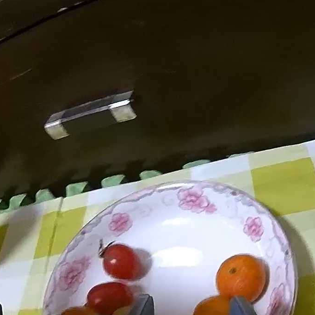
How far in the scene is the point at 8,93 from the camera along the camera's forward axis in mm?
323

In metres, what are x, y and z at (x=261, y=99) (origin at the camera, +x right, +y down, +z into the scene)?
(0.089, -0.053, 0.290)

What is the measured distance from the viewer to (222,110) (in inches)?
11.99

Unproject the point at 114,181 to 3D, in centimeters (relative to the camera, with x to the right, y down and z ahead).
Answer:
(-4.5, 2.5, 36.4)

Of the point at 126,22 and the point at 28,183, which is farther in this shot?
the point at 28,183

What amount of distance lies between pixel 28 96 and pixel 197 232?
8.23 inches

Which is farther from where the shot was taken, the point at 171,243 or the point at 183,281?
the point at 171,243

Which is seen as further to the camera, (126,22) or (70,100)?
(70,100)

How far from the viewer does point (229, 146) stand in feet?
1.071

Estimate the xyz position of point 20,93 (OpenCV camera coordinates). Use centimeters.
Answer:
(-13.6, -6.8, 32.2)

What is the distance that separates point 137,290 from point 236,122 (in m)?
0.171

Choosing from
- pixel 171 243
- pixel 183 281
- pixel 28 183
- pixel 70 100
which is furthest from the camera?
pixel 28 183

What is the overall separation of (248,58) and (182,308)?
0.201 metres

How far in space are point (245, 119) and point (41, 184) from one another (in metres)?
0.246

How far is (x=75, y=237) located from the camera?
0.895 feet

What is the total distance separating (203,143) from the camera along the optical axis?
12.95 inches

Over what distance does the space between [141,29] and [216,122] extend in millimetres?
108

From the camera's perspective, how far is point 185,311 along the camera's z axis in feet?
0.719

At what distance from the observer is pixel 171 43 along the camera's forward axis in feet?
0.894

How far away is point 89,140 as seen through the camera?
13.66 inches

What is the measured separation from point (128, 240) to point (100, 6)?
195 mm

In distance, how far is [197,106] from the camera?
1.002ft

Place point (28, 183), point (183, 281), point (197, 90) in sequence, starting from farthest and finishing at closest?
1. point (28, 183)
2. point (197, 90)
3. point (183, 281)
